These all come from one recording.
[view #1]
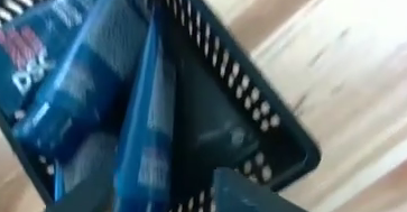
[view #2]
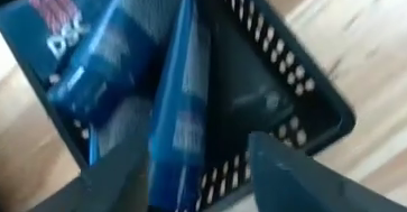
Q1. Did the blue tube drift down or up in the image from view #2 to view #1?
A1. Down

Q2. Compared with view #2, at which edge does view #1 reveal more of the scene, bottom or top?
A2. Top

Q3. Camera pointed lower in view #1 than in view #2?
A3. No

